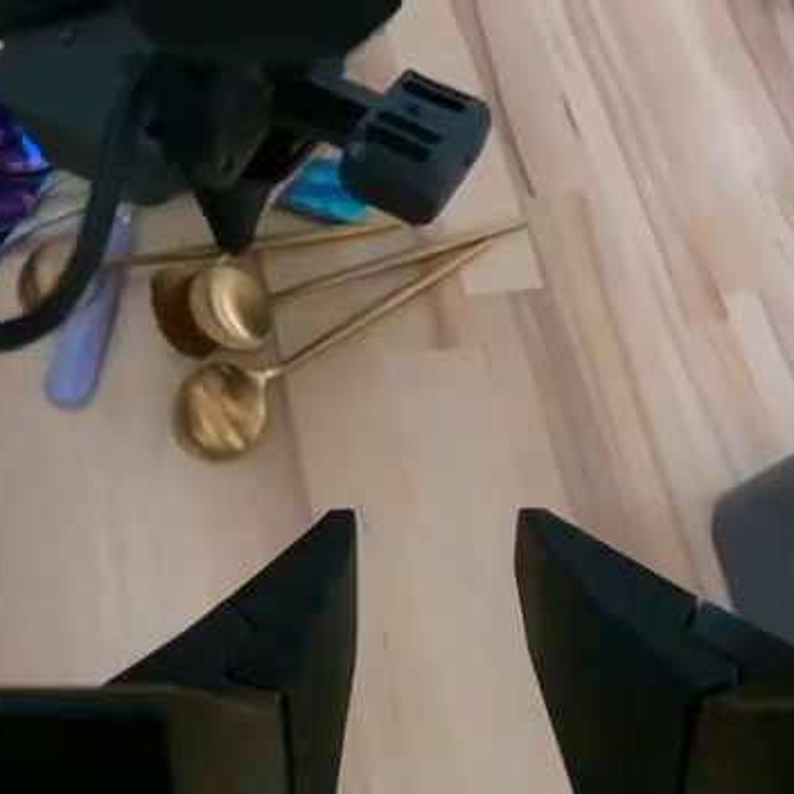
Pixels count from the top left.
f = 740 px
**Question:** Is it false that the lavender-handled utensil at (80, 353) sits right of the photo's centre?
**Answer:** Yes

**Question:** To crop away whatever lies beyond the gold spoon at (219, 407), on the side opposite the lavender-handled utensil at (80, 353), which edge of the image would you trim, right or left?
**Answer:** Right

